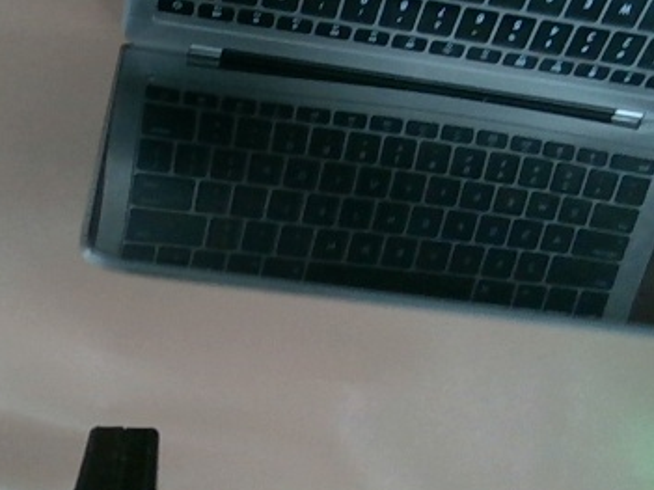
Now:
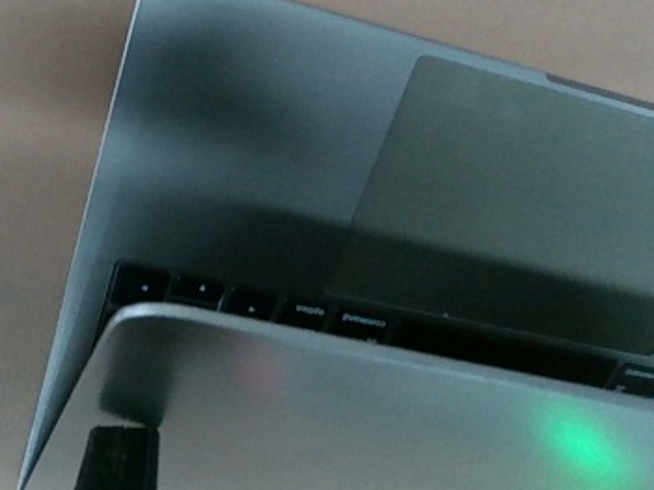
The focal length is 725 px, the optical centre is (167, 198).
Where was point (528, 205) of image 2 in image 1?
out of view
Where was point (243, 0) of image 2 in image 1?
out of view
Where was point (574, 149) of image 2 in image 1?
out of view
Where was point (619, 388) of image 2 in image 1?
out of view
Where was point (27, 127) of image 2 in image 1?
out of view
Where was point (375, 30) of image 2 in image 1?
out of view
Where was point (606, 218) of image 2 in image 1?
out of view
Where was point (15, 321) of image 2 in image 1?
out of view
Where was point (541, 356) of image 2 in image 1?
out of view
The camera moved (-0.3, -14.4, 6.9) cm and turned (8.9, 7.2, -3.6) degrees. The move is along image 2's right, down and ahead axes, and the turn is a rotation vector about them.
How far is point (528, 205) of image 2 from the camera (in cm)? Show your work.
Match in image 1: out of view, so can't triangulate
Depth by eye ≈ 23.8 cm
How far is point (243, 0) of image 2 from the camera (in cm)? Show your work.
Match in image 1: out of view, so can't triangulate
Depth by eye ≈ 20.3 cm
